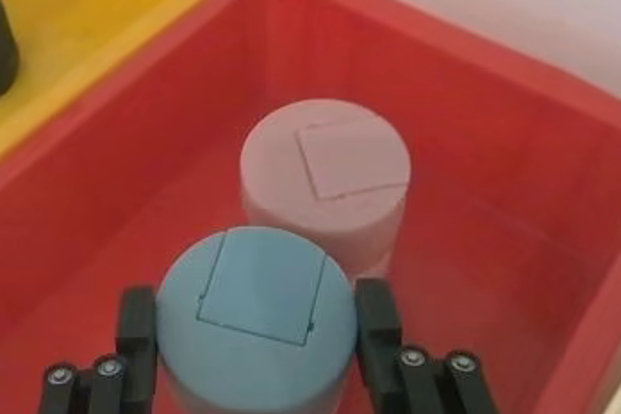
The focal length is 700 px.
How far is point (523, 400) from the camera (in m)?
0.244
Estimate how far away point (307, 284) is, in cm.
16.5
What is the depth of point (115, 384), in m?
0.145
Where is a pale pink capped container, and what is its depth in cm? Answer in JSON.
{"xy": [325, 184], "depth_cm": 20.0}
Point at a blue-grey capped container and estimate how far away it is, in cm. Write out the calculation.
Pixel: (254, 339)
Opposite edges: (157, 340), (355, 330)
Apparent span = √((355 − 157)² + (340 − 330)²) = 198 px
True span ≈ 4.5 cm
Depth = focal length × true span ÷ apparent span = 700 × 4.5 ÷ 198 = 15.9 cm
